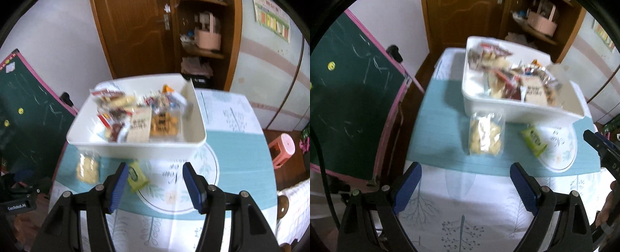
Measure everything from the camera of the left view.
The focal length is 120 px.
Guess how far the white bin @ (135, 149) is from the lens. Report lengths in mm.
around 214 millimetres

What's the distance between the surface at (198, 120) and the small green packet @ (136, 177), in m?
around 0.173 metres

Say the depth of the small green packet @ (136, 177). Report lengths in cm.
around 23.1 centimetres

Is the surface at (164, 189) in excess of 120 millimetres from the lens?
yes

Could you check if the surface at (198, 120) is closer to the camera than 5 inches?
no

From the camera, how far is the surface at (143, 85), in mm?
around 356 millimetres

